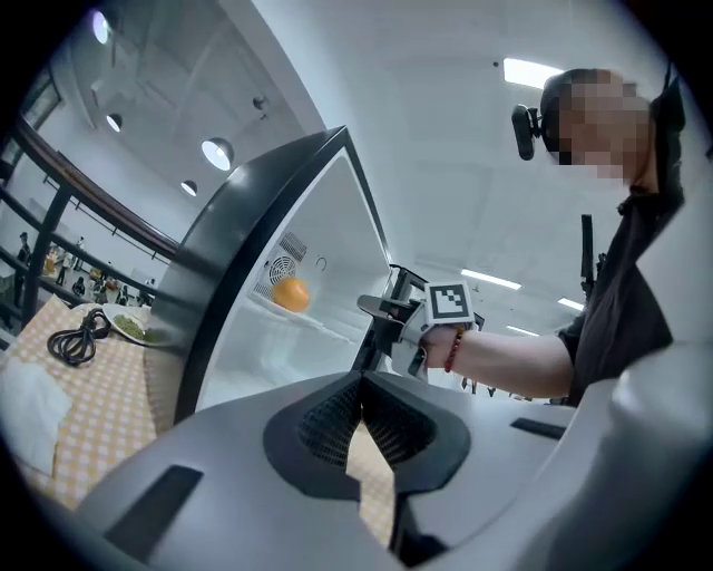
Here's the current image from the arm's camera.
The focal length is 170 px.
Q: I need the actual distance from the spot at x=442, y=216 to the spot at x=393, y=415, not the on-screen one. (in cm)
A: About 354 cm
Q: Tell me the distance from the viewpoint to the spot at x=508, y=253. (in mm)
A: About 2706 mm
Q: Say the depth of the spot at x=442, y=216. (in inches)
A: About 114 in
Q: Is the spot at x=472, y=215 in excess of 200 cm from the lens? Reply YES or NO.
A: YES
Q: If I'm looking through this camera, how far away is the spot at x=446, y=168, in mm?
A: About 2148 mm
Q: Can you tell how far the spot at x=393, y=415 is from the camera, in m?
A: About 0.07 m
